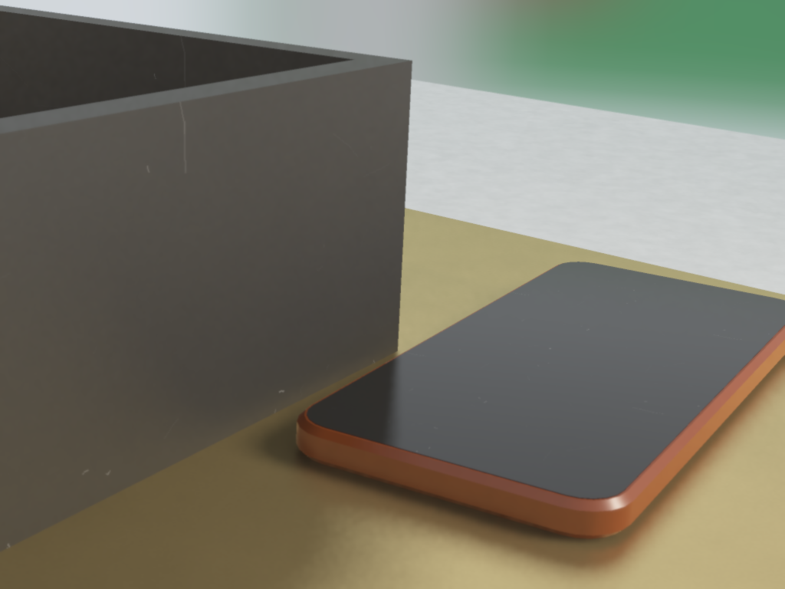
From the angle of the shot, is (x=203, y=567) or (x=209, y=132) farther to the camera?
(x=209, y=132)

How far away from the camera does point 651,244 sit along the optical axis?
11.039ft

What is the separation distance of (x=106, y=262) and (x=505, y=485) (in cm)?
8.7

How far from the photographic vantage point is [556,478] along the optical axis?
0.850ft

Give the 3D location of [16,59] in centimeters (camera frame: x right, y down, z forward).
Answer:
(-10.8, -6.7, 38.3)

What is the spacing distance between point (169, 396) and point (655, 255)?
3.073 m

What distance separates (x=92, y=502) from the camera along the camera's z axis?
0.844 ft

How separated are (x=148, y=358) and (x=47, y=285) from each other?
1.31 inches

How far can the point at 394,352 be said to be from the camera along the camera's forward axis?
34.6 cm

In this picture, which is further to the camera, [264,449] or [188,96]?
[264,449]

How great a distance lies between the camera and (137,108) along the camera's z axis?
24.7 cm

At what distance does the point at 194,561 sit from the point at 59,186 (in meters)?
0.070

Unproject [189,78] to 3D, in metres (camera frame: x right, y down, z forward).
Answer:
(-0.053, -0.056, 0.350)

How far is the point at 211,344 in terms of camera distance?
0.916 feet

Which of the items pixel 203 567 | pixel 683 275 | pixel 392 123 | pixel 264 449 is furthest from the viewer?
pixel 683 275

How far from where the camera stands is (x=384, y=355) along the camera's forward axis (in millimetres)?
341

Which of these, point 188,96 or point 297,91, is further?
point 297,91

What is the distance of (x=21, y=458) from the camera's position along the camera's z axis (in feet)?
0.783

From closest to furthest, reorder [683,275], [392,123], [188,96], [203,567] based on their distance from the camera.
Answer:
[203,567] < [188,96] < [392,123] < [683,275]

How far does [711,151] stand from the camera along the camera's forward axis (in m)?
4.547

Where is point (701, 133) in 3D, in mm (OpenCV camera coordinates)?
(1122, -587, 4866)

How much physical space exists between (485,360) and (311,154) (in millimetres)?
66

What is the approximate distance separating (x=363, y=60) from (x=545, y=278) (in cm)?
9.9
